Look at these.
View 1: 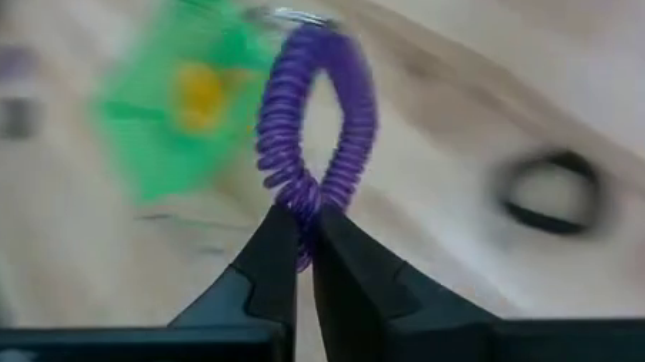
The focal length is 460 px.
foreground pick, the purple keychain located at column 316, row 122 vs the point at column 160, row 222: The purple keychain located at column 316, row 122.
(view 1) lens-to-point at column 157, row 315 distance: 16 in.
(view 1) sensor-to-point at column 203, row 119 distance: 14 in.
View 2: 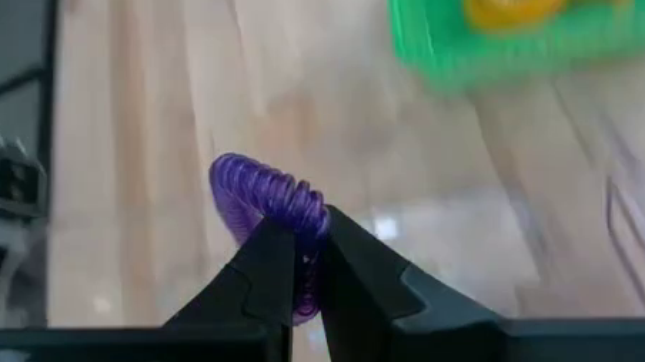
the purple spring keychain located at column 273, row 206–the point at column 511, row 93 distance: 8 in.
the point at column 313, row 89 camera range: 12 in.
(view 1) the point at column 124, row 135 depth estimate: 14 in.
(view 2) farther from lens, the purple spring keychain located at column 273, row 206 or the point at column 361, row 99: The point at column 361, row 99.
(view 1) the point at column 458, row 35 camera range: 12 in.
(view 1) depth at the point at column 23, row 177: 20 in.
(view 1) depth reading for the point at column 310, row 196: 4 in.
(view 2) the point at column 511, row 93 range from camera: 11 in.
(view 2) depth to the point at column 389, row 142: 11 in.
